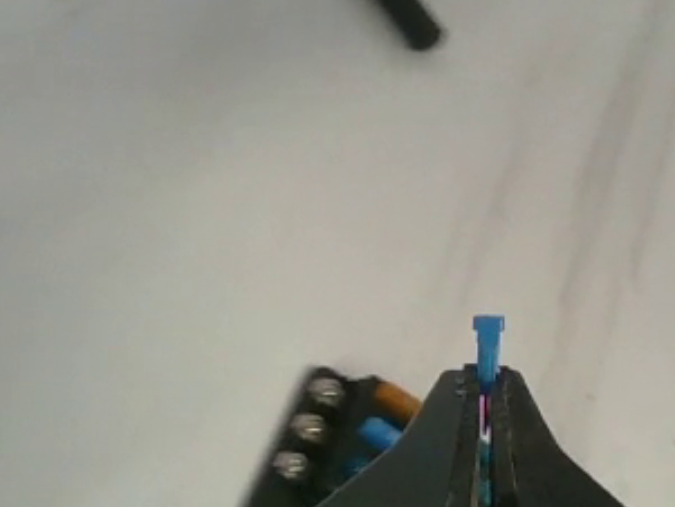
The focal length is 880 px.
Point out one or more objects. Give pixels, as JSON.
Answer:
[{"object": "small blue fuse", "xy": [485, 344]}]

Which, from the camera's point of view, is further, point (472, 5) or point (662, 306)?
point (472, 5)

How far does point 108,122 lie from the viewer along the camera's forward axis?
0.33m

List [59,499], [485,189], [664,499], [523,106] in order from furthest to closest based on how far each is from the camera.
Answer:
[523,106] > [485,189] > [664,499] > [59,499]

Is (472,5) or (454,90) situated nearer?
(454,90)

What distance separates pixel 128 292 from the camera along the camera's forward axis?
11.84 inches

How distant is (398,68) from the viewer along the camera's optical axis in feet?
1.36

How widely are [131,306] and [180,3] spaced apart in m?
0.14

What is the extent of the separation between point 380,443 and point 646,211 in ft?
0.81

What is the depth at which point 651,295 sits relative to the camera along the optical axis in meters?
0.43

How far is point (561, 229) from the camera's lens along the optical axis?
41.8cm

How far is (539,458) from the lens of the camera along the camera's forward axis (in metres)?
0.10

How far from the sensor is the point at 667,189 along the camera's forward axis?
479 millimetres

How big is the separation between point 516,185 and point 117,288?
20.1 centimetres

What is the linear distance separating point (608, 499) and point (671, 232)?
1.335 feet

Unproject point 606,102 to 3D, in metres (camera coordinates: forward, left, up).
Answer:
(0.489, -0.154, 0.087)

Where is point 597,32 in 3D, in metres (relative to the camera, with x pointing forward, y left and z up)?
(0.519, -0.158, 0.135)

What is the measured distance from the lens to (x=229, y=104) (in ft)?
1.17
